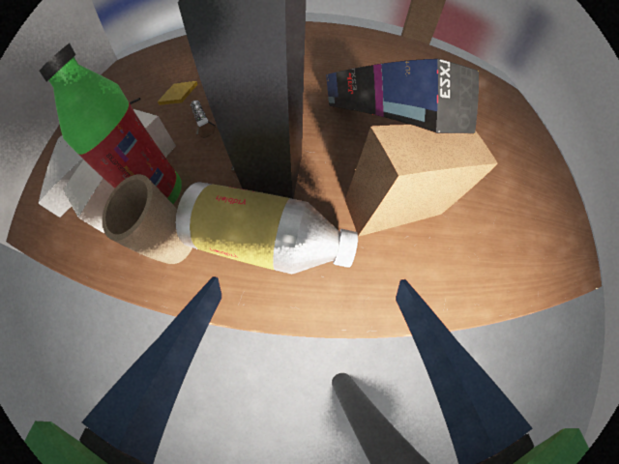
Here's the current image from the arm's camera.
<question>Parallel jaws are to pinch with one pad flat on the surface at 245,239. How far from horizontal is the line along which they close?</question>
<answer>52°.</answer>
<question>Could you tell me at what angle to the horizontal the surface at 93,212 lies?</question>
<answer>90°.</answer>
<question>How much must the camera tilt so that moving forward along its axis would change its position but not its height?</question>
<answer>69°.</answer>
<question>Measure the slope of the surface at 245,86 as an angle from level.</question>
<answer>90°.</answer>
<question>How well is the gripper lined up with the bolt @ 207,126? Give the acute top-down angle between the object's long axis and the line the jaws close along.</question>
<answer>58°.</answer>
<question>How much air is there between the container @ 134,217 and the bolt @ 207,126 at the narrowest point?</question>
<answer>11.7cm.</answer>
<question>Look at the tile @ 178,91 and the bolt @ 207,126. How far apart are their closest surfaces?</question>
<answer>5.1cm.</answer>
